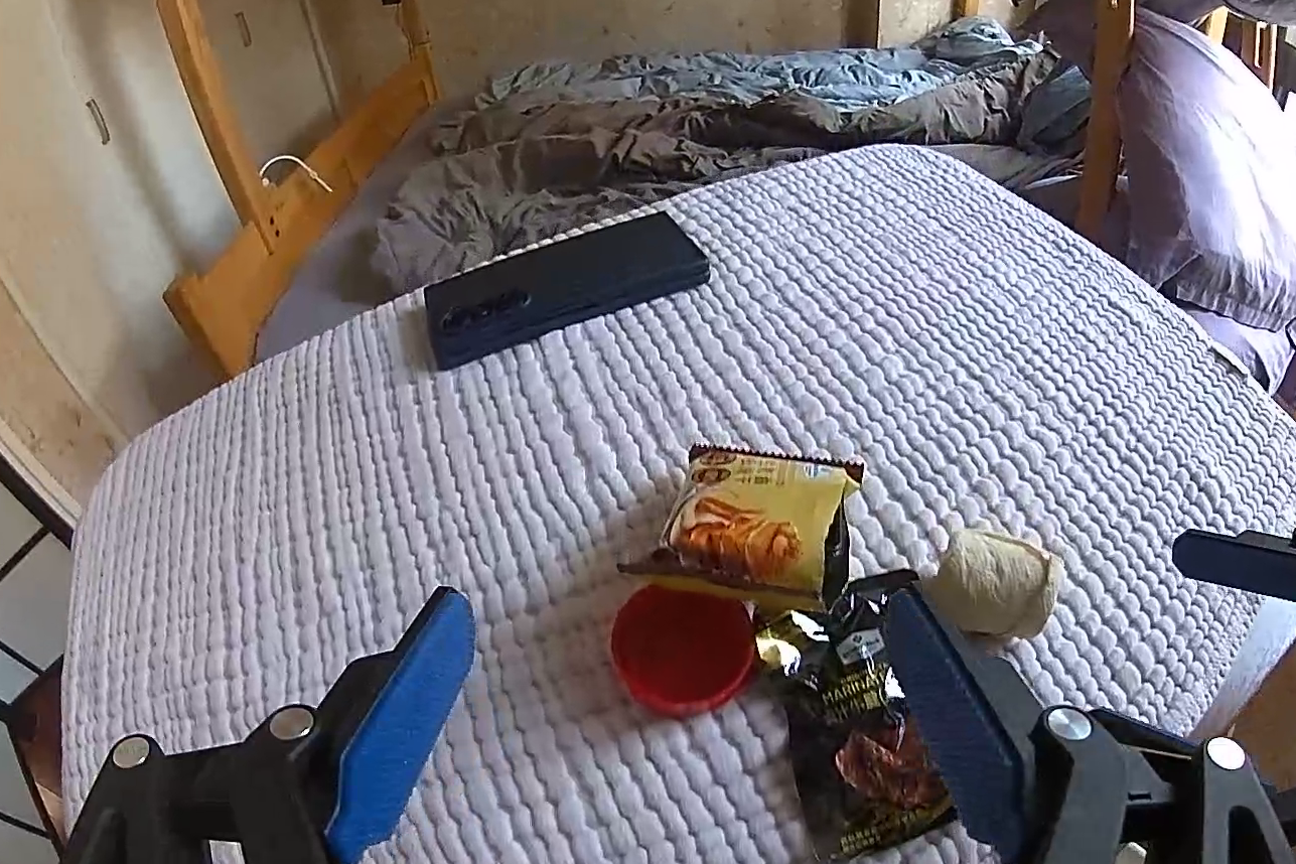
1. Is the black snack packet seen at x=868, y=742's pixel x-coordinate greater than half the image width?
yes
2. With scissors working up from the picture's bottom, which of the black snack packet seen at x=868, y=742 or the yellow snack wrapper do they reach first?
the black snack packet
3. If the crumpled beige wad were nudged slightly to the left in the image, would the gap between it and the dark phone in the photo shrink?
yes
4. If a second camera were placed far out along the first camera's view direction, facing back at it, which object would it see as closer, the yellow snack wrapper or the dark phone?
the dark phone
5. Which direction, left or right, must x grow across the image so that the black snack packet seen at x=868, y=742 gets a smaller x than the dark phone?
left
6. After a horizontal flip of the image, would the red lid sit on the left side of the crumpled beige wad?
no
